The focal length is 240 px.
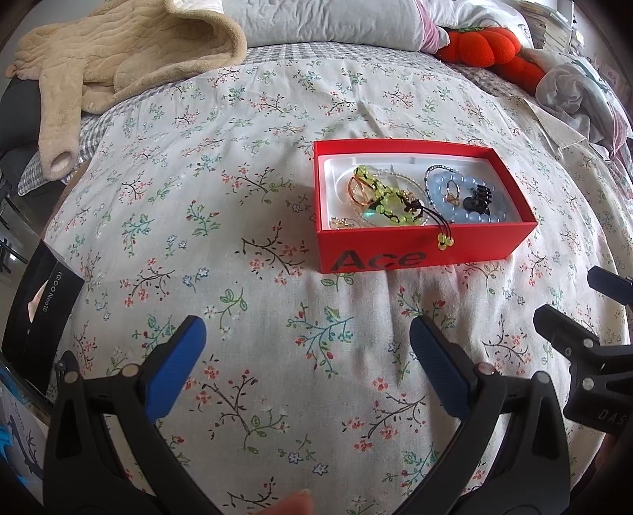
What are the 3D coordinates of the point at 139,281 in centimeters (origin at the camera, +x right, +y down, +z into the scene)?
(-14.8, 2.7, 17.8)

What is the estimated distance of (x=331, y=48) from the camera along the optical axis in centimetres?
44.7

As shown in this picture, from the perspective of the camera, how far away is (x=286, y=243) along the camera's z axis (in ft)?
0.650

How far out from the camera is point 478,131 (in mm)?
300

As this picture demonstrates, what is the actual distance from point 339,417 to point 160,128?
0.501 metres

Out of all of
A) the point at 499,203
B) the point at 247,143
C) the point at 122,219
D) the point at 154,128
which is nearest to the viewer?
the point at 499,203

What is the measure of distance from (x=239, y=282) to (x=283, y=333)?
0.050m

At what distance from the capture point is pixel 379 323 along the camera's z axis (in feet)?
0.532

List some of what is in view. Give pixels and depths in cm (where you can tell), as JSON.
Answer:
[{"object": "red box", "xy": [419, 253], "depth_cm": 15.9}, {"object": "black carton", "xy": [35, 312]}, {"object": "bed", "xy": [246, 222], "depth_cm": 20.6}, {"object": "yellow-green beaded bracelet", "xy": [389, 200]}]

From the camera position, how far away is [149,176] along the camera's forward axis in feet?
0.834

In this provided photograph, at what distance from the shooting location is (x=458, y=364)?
0.064 metres

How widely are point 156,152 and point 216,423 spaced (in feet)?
1.144

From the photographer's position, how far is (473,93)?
0.325 meters

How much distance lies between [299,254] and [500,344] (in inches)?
7.14

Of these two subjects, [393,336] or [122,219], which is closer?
[393,336]

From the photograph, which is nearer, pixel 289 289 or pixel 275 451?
pixel 275 451

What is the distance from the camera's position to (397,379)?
14.0 cm

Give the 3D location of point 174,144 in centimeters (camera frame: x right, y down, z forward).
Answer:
(-19.0, -15.3, 29.2)
